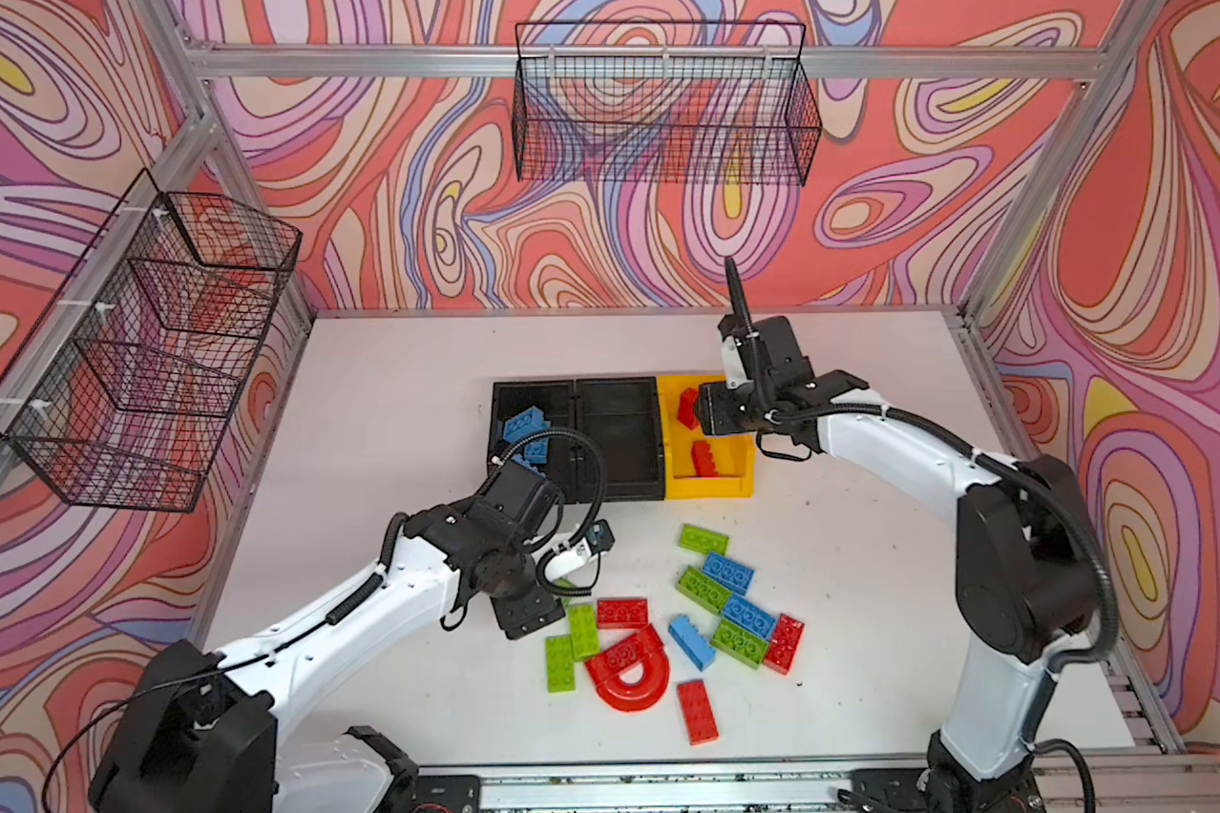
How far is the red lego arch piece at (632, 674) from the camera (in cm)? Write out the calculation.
Edge pixels: (598, 695), (666, 654)
True size ~ 9.3 cm
Size in pixels = sqrt((666 - 598)**2 + (695 - 654)**2) = 79 px
Focal length ~ 700 px
Depth = focal length * true size / size in pixels = 700 * 9.3 / 79 = 82.4 cm
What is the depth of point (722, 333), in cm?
88.2
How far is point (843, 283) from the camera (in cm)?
125.6
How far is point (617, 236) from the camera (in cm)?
117.7
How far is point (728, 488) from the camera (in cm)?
97.0
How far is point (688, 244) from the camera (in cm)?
119.1
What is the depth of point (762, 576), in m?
0.925
